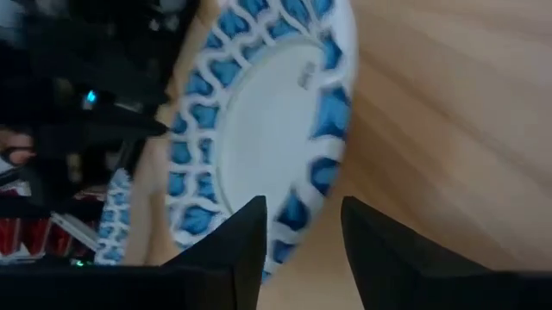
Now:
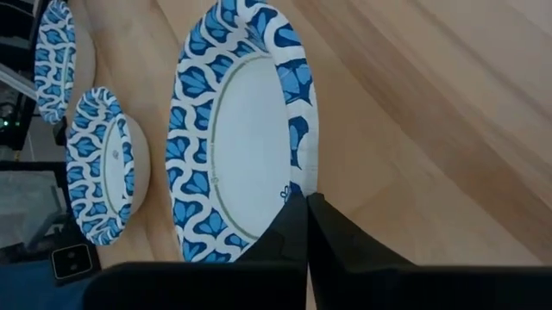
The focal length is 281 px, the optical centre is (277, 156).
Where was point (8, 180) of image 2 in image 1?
hidden
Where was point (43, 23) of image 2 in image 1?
[112, 187]
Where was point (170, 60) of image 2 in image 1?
hidden
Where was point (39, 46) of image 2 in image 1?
[106, 208]
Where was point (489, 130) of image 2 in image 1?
out of view
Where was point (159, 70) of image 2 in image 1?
hidden
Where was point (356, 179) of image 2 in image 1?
out of view
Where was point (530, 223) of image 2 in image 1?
out of view
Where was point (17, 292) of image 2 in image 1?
out of view
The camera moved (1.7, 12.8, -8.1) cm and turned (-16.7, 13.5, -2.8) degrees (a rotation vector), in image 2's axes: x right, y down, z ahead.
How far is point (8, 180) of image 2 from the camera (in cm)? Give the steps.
Same point in image 1: hidden, so can't triangulate
Depth by eye ≈ 200.8 cm
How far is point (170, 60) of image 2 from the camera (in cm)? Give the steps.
Same point in image 1: hidden, so can't triangulate
Depth by eye ≈ 30.0 cm
